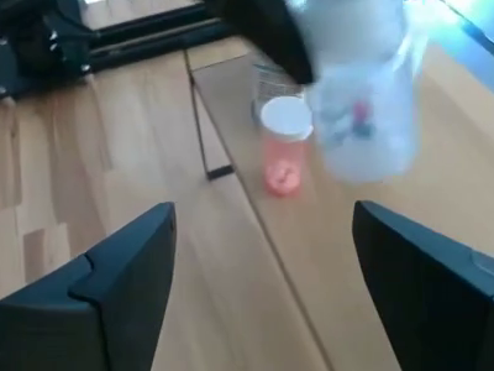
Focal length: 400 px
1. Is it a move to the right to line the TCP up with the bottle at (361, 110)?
yep
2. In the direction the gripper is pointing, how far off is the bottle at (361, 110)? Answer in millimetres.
about 35 millimetres
